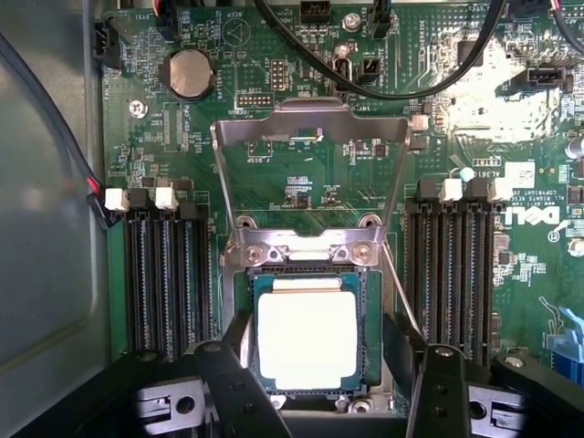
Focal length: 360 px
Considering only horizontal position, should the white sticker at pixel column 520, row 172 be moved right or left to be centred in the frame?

left

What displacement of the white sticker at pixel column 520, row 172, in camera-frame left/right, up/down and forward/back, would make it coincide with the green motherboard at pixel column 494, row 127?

left by 1.2 centimeters, up by 2.0 centimeters and back by 0.1 centimeters

